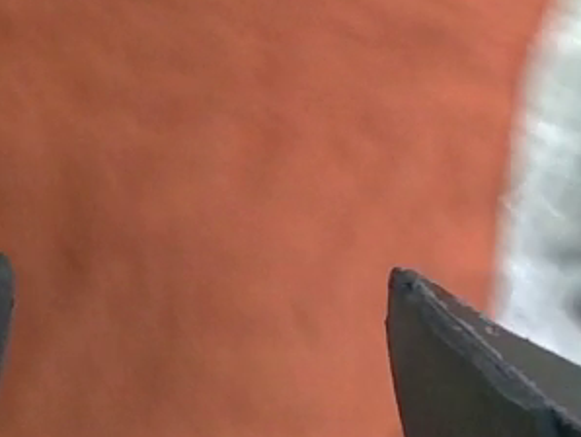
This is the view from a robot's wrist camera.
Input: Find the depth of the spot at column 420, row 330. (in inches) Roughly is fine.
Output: 5 inches
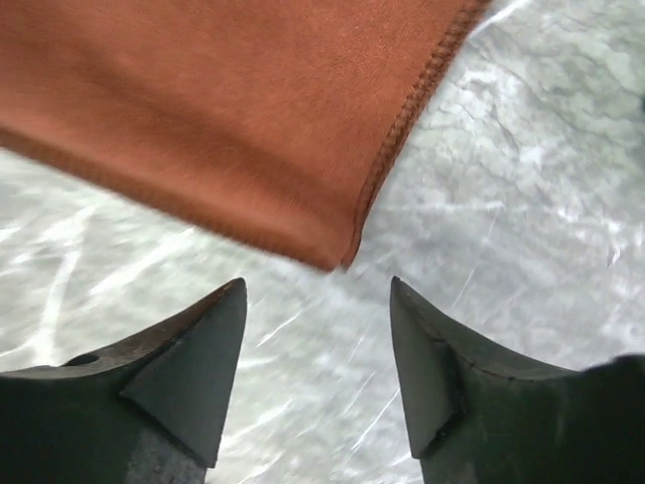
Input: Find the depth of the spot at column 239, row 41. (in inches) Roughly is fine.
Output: 7 inches
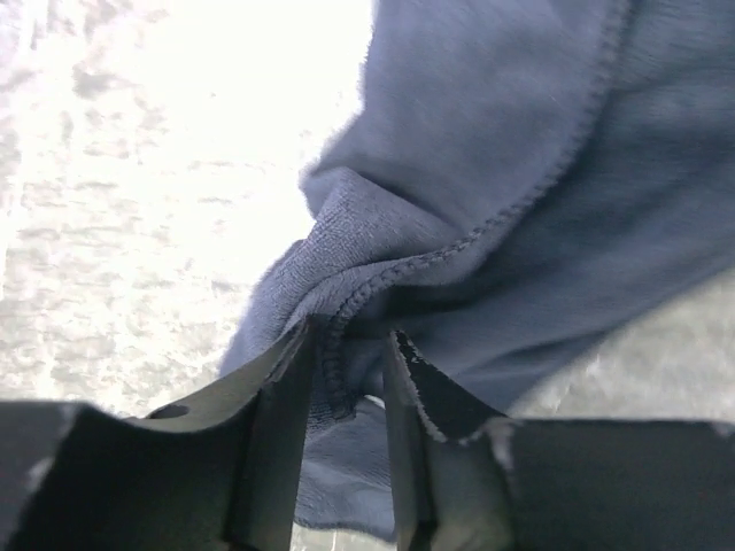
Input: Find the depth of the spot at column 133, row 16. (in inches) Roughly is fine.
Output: 7 inches
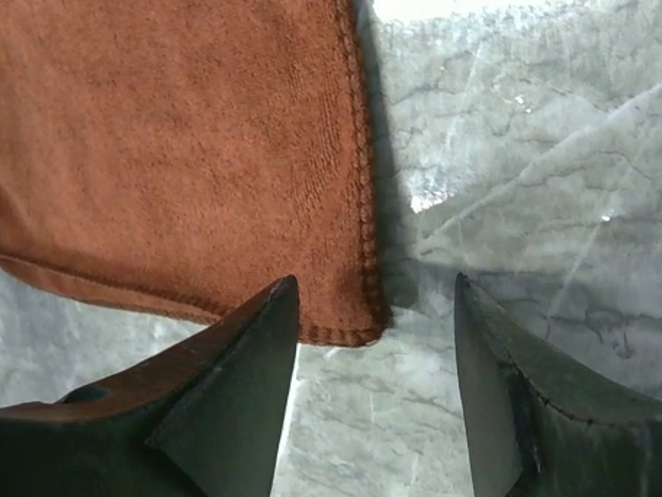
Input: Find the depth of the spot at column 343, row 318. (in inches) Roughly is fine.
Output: 7 inches
